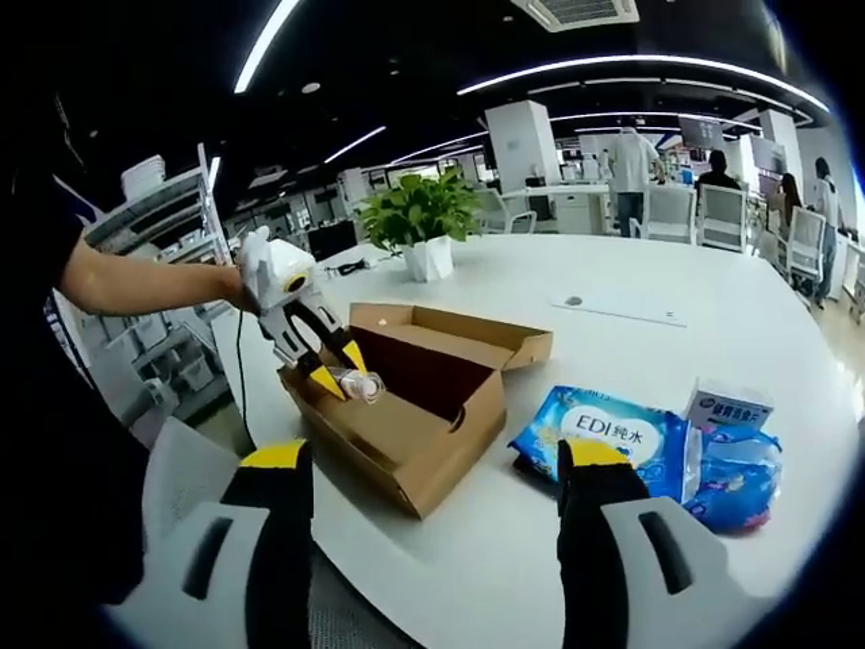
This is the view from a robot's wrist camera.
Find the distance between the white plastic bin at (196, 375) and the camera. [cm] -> 174.1 centimeters
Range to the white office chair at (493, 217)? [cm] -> 303.1 centimeters
